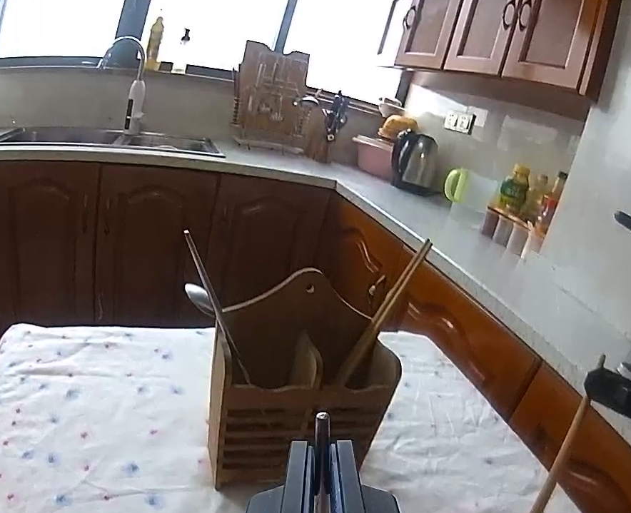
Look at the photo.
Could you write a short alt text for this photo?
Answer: A wooden utensil holder stands on a table with a patterned cloth in a kitchen with brown cabinets, seen from behind a gripper.
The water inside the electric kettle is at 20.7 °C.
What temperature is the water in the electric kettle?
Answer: The water in the electric kettle is at 20.7 °C.
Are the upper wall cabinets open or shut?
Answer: The upper wall cabinets are shut.
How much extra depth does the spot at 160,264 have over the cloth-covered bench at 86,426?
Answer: 82.3 cm
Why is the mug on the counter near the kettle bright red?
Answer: It isn't red; it's light green.
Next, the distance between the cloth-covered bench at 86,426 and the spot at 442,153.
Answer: 152.2 cm
